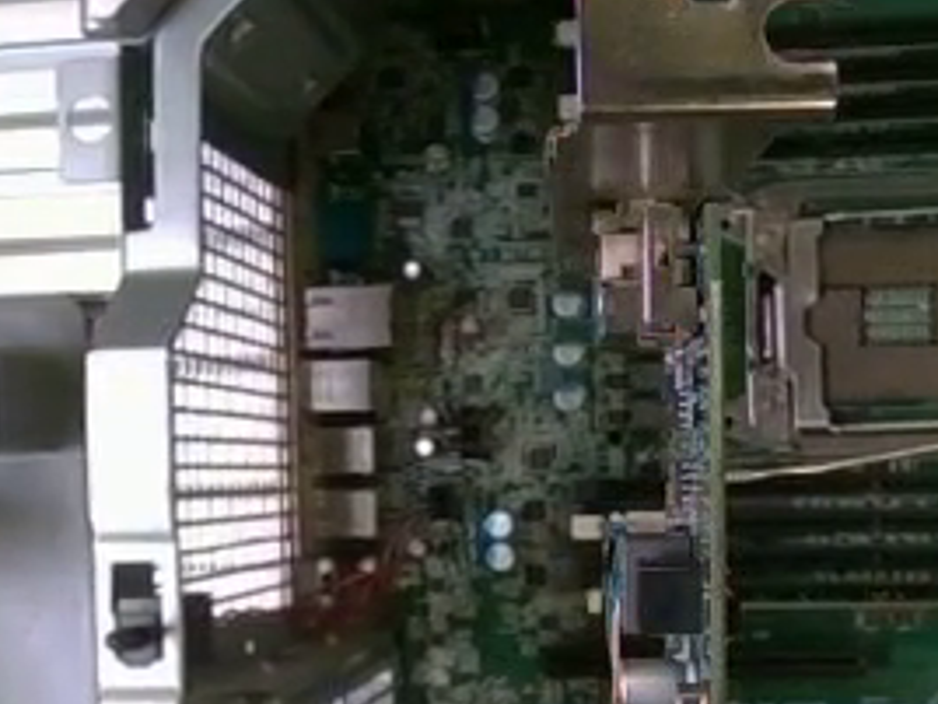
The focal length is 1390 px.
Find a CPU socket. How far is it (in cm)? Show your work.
Location: (904, 288)
Edge pixels: (908, 180), (918, 439)
Span in pixels = √((918 − 908)² + (439 − 180)²) = 259 px
True span ≈ 7.1 cm
Depth = focal length × true span ÷ span in pixels = 1390 × 7.1 ÷ 259 = 38.1 cm
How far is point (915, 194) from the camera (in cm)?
37.7
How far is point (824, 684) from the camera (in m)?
0.39
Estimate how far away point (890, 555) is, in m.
0.38
